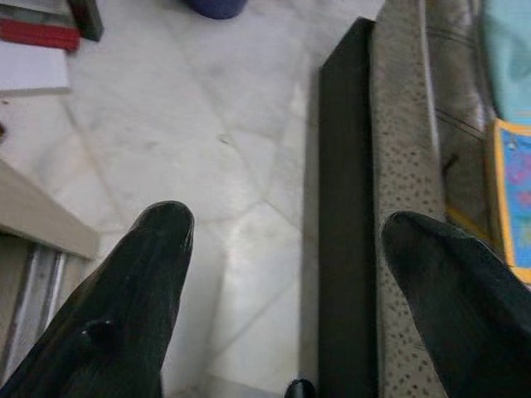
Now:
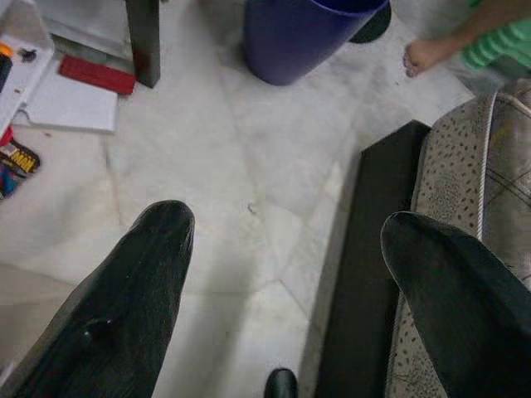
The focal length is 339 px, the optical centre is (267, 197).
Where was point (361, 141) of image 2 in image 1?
[317, 60]
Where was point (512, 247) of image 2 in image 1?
[456, 87]
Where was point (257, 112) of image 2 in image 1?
[208, 48]
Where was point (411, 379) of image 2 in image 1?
hidden
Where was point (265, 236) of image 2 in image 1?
[241, 163]
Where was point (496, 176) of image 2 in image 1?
[434, 32]
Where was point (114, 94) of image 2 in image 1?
[61, 51]
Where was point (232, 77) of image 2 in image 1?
[176, 19]
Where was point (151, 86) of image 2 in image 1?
[96, 39]
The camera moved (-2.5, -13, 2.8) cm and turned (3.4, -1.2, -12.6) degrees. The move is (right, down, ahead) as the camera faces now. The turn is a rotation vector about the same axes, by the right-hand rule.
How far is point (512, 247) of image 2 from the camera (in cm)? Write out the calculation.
In image 1: (456, 87)
Lens distortion: small
With the camera's turn undone = (456, 87) rotated by (-3.4, 1.2, 12.6) degrees = (480, 152)
Disparity in y = 152 - 247 = -95 px
Pixels from centre = 152 - 197 = -45 px
Depth = (focal length * move down - pixels from centre * move ahead) / disparity = (339 * (-13) - (-45) * 2.8) / (-95) = (-4407 - (-126)) / (-95) = -4281 / (-95) = 45.1 cm
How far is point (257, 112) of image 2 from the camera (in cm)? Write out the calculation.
In image 1: (208, 48)
Lens distortion: small
With the camera's turn undone = (208, 48) rotated by (-3.4, 1.2, 12.6) degrees = (247, 63)
Disparity in y = 63 - 112 = -49 px
Pixels from centre = 63 - 197 = -134 px
Depth = (focal length * move down - pixels from centre * move ahead) / disparity = (339 * (-13) - (-134) * 2.8) / (-49) = (-4407 - (-375.2)) / (-49) = -4031.8 / (-49) = 82.3 cm
